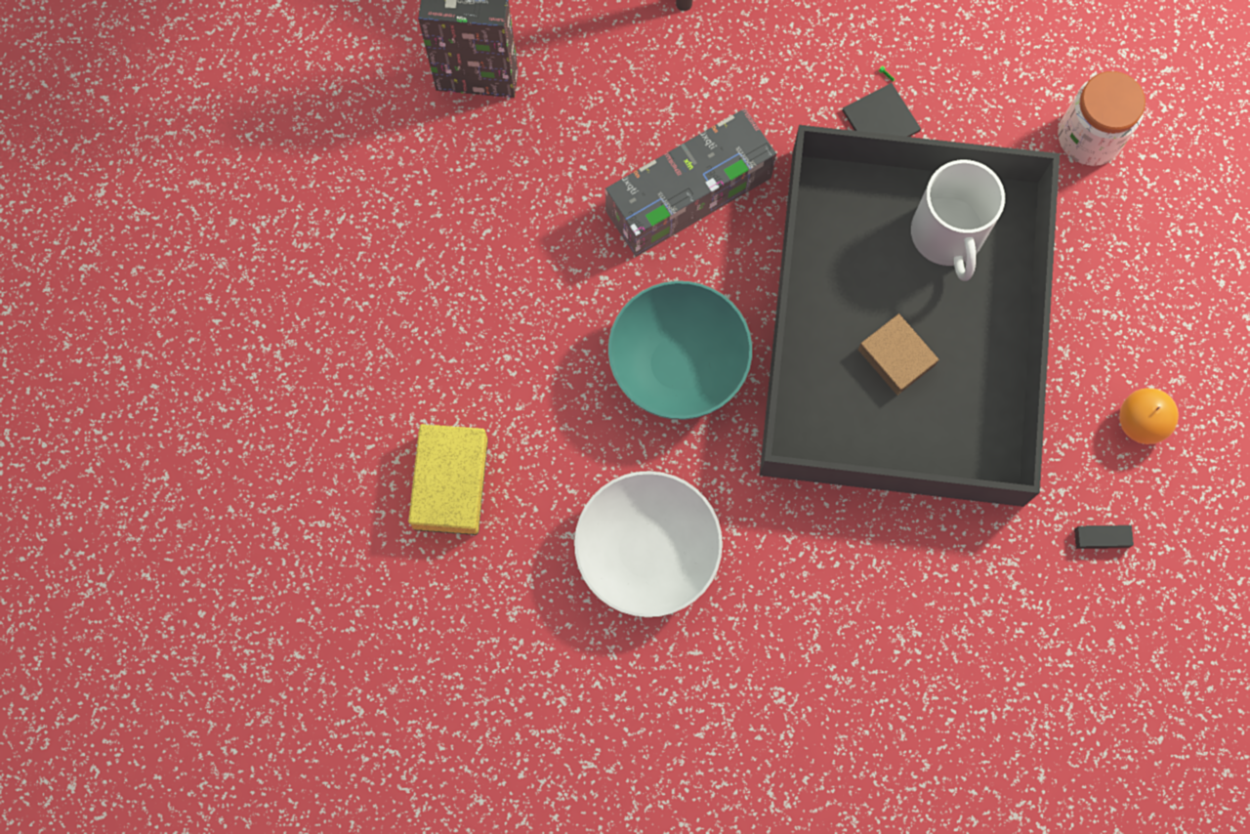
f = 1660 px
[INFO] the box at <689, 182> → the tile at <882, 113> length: 27 cm
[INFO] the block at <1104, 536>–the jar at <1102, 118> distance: 47 cm
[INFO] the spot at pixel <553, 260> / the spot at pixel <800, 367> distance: 32 cm
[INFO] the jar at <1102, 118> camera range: 188 cm
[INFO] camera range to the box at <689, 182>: 189 cm
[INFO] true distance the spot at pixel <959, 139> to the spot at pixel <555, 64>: 49 cm
